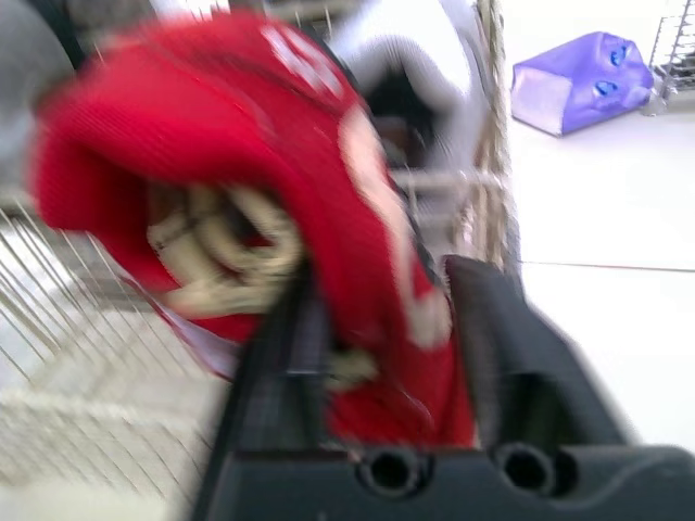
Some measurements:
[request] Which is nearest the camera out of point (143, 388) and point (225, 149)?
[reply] Point (225, 149).
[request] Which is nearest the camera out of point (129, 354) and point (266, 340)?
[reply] Point (266, 340).
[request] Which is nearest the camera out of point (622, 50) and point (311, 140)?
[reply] Point (311, 140).
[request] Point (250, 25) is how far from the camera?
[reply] Roughly 7.7 centimeters.
